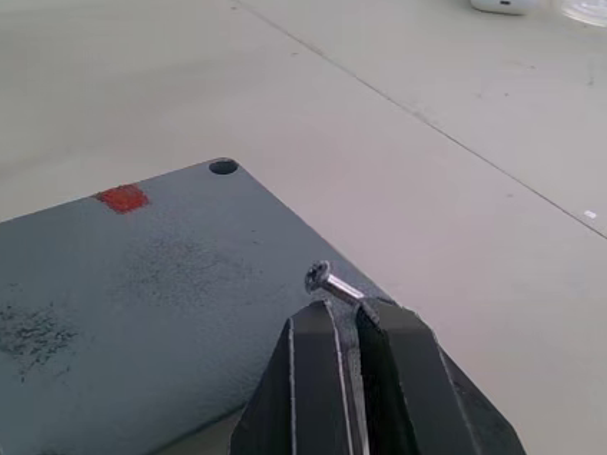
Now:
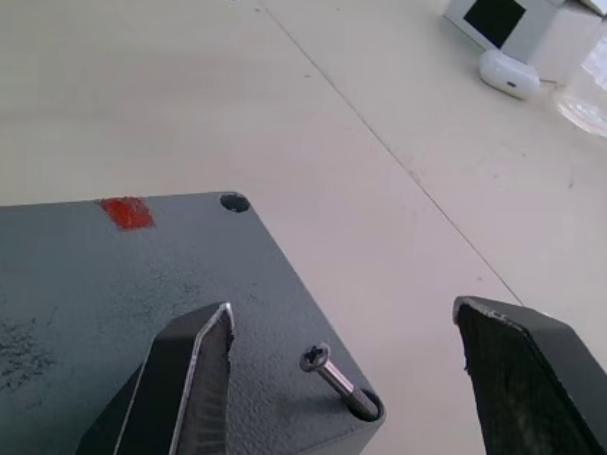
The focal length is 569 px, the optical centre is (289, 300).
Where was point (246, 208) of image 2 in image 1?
[236, 168]
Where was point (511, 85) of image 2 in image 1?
[505, 3]
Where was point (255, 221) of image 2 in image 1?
[247, 178]
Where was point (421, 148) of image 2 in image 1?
[422, 88]
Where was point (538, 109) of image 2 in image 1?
[542, 19]
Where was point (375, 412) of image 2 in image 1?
moved
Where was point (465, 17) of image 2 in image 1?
out of view
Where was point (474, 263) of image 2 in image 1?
[500, 182]
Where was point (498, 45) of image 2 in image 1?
out of view
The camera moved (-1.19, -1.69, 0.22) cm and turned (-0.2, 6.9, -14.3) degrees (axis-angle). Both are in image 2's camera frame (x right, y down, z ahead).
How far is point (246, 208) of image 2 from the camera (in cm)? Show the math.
In image 1: (236, 168)
Lens distortion: small
Corrected for the turn = (236, 168) rotated by (0.2, -6.9, 14.3) degrees = (202, 146)
Shift in y = 146 - 208 = -62 px
Pixels from centre = 146 - 300 = -154 px
Depth = (focal length * move down - pixels from centre * move ahead) / shift = (569 * (-1.69) - (-154) * 0.22) / (-62) = (-961.61 - (-33.88)) / (-62) = -927.73 / (-62) = 15.0 cm
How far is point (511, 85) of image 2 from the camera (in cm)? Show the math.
In image 1: (505, 3)
Lens distortion: small
Corrected for the turn = (505, 3) rotated by (0.2, -6.9, 14.3) degrees = (494, 65)
Shift in y = 65 - 85 = -20 px
Pixels from centre = 65 - 300 = -235 px
Depth = (focal length * move down - pixels from centre * move ahead) / shift = (569 * (-1.69) - (-235) * 0.22) / (-20) = (-961.61 - (-51.7)) / (-20) = -909.91 / (-20) = 45.5 cm
